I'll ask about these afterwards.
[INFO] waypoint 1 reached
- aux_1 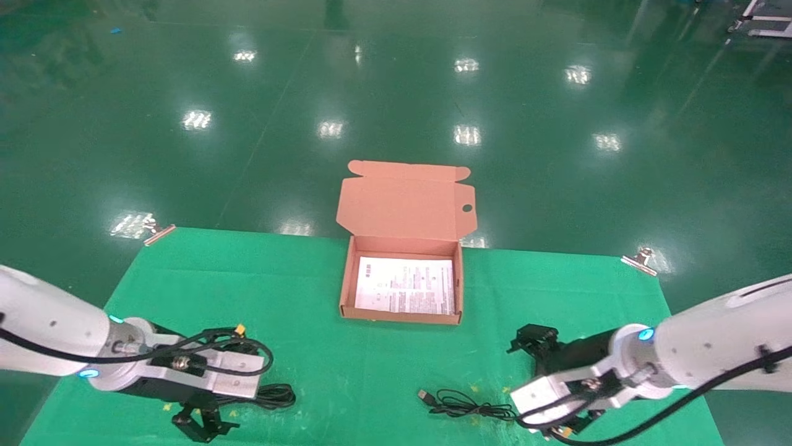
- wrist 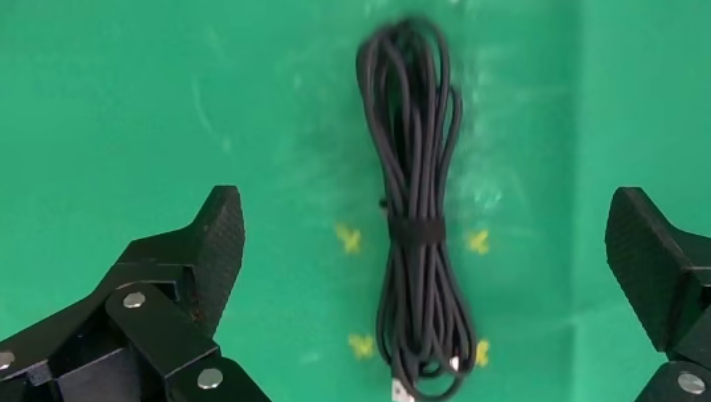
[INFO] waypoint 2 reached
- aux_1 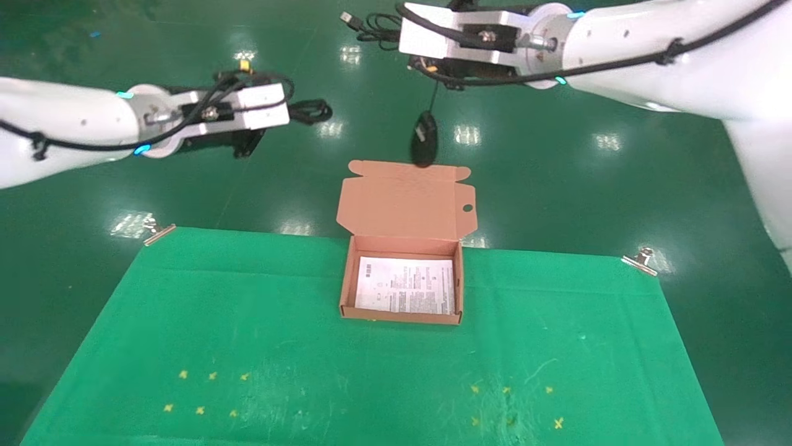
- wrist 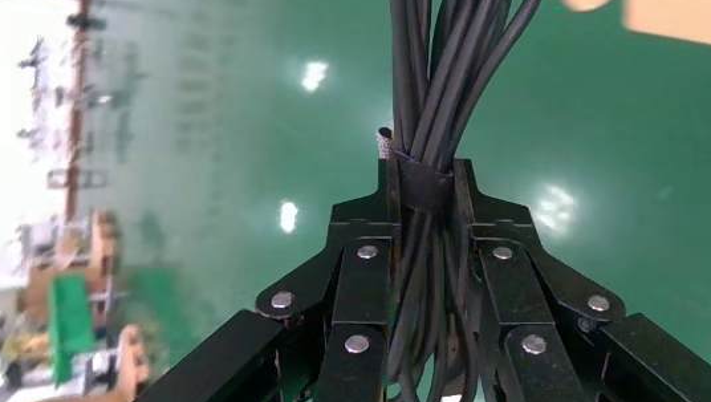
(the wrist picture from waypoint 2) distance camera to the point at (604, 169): 48.5cm
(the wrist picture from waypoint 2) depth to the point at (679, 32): 41.8cm
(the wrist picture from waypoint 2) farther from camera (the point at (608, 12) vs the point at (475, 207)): the point at (608, 12)
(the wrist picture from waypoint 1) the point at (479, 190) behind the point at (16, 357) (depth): 17.6cm
